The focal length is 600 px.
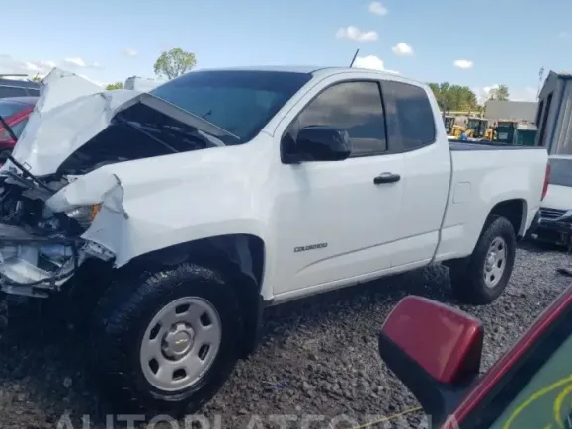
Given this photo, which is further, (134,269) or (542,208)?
(542,208)

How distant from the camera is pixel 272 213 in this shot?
3423mm

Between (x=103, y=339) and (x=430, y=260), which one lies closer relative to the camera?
(x=103, y=339)

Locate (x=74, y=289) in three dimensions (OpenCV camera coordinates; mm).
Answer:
(-1040, 367, 2918)

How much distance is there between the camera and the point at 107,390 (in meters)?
2.89

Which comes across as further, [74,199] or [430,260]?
[430,260]

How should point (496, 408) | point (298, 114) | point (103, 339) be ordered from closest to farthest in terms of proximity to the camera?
point (496, 408), point (103, 339), point (298, 114)

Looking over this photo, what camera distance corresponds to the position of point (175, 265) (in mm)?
3019

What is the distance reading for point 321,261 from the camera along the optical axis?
12.6 ft

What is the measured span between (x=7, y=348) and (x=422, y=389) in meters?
3.13

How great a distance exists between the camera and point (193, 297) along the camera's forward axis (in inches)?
121

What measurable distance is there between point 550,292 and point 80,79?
5.05 meters

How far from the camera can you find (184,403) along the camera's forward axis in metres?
3.13

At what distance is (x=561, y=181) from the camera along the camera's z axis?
9985 mm

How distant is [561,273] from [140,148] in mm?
5629

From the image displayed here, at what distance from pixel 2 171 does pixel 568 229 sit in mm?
7629

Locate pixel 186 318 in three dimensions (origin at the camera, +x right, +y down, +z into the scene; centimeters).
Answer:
(-52, 54, 309)

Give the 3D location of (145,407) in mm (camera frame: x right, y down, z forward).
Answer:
(-711, 978, 3006)

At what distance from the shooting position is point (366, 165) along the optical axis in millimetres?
4037

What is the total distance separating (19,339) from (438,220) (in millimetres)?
3105

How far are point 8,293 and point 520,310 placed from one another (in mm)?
4498

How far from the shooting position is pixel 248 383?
364cm

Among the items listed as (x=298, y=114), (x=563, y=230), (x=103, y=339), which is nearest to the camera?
(x=103, y=339)
